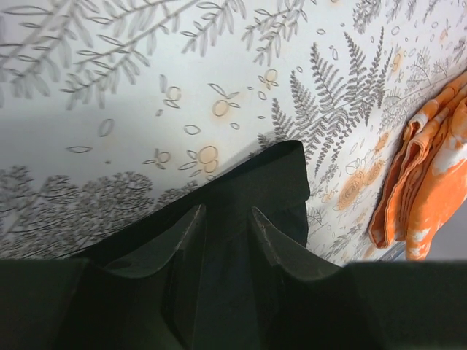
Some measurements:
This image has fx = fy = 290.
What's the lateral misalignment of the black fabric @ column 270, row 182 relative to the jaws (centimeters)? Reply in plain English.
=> Taken left-right from the claw, the black fabric @ column 270, row 182 is located 2.6 centimeters right.
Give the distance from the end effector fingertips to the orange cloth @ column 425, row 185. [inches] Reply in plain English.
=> The straight-line distance between the gripper tips and the orange cloth @ column 425, row 185 is 10.8 inches.
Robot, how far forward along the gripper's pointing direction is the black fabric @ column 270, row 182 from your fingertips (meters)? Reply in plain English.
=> Depth-wise, along the approach, the black fabric @ column 270, row 182 lies in front of the fingers by 0.023 meters.
